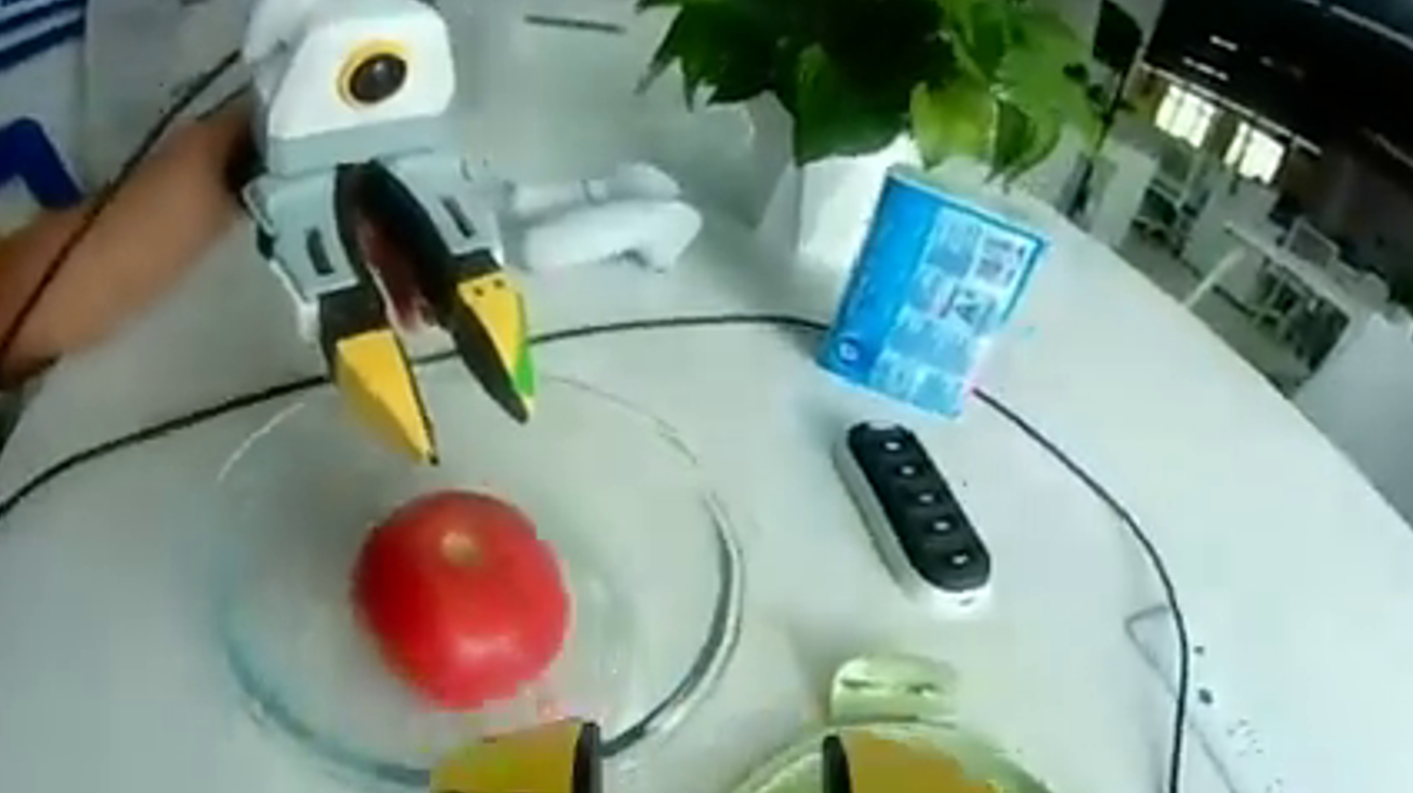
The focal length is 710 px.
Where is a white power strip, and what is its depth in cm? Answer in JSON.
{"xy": [1281, 781], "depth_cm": 24.5}
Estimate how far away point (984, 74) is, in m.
0.406
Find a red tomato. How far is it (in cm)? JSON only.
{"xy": [458, 591], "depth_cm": 18.6}
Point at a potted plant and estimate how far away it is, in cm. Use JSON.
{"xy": [864, 48], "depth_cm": 44.5}
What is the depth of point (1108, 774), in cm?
24.2
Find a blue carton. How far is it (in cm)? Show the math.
Pixel: (931, 288)
Endpoints: (850, 266), (1001, 330)
Span in the image = √((1001 − 850)² + (330 − 266)²) = 164 px
Physical span ≈ 9.9 cm
Depth = focal length × physical span ÷ span in the image = 710 × 9.9 ÷ 164 = 42.9 cm
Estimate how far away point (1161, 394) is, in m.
0.592
